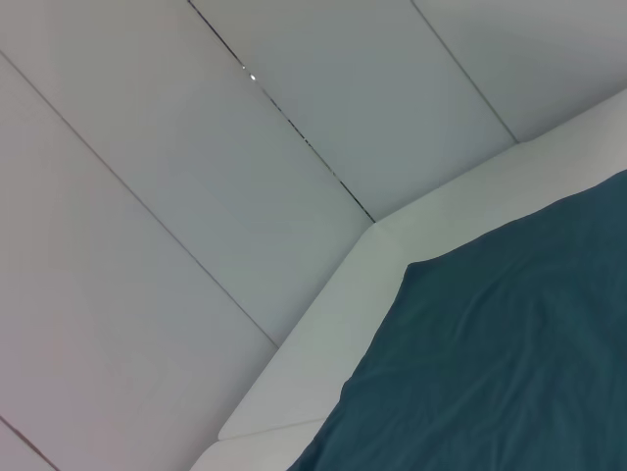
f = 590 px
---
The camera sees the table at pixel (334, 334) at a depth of 36.4 inches.
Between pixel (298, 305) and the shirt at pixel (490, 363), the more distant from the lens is pixel (298, 305).
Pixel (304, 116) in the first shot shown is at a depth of 47.9 inches.
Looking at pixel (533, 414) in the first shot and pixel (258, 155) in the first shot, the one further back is pixel (258, 155) in the first shot.
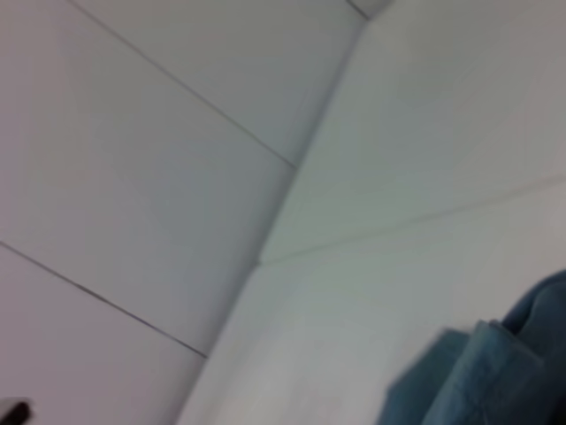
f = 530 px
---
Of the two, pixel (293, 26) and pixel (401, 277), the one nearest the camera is pixel (401, 277).
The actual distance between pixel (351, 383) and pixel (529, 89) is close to 13.1 inches.
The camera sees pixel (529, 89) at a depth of 20.8 inches.
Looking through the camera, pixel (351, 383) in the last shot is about 19.9 inches away.
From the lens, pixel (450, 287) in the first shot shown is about 29.5 inches away.
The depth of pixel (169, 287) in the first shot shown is 40.3 inches.
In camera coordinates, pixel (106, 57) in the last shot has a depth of 34.8 inches.
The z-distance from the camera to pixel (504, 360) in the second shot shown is 12.2 inches.
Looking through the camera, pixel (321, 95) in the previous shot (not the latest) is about 45.6 inches away.
